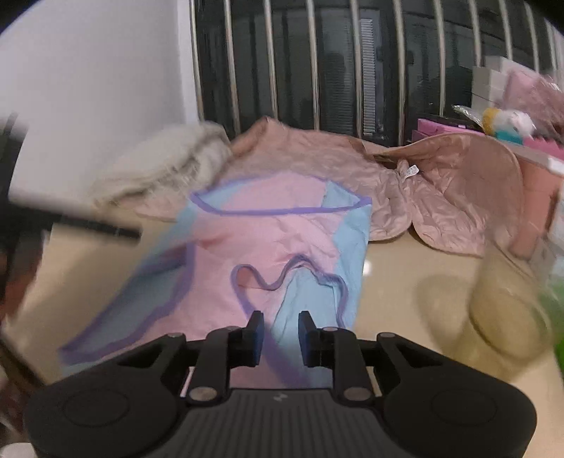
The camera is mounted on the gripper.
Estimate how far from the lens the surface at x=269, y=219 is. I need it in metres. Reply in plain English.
The z-distance from the camera to the surface at x=269, y=219 is 0.370 metres.
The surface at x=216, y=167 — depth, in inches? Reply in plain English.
From the viewpoint of this photo, the surface at x=216, y=167 is 20.4 inches away.
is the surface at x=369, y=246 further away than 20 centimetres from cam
yes
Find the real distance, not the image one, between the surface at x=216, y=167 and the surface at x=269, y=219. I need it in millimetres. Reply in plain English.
A string stretched from the surface at x=216, y=167 to the surface at x=269, y=219 would measure 232 millimetres.
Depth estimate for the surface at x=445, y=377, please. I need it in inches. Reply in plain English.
The camera is separated from the surface at x=445, y=377 by 2.2 inches.
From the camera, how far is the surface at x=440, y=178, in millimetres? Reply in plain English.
The range from the camera to the surface at x=440, y=178 is 457 millimetres.
